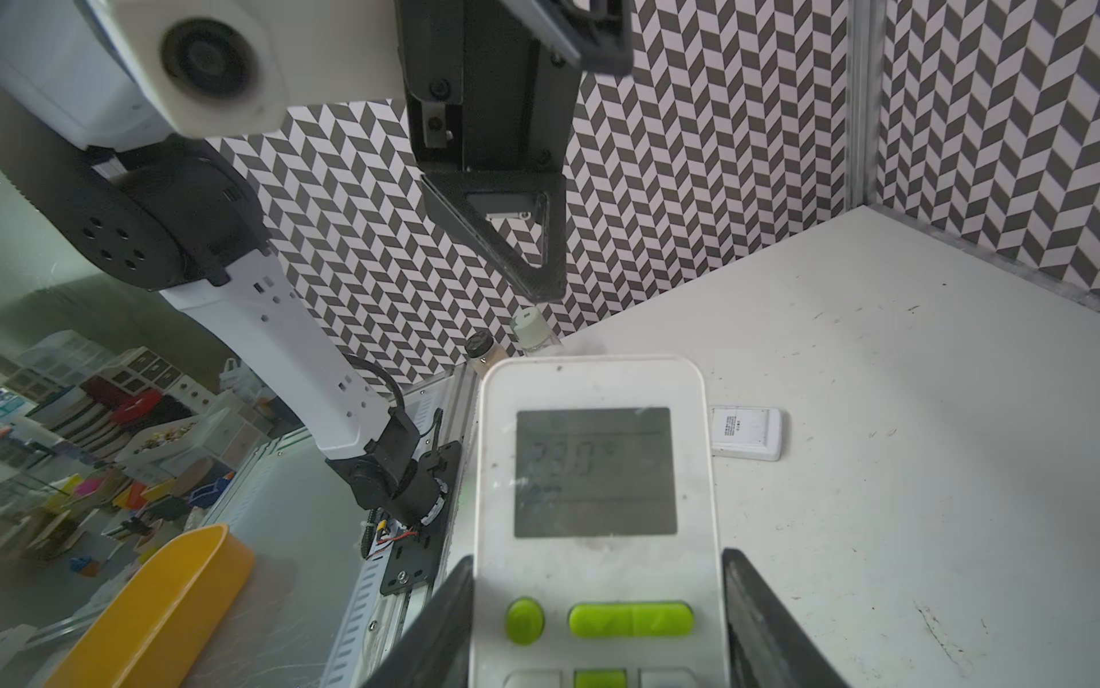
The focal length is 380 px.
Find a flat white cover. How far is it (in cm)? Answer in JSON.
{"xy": [747, 432], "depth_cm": 40.0}
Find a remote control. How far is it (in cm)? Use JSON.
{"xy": [594, 464], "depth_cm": 9.3}
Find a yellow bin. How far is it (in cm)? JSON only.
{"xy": [154, 607], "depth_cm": 57.1}
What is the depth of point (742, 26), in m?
0.53
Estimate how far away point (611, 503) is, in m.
0.09
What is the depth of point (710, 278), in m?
0.65
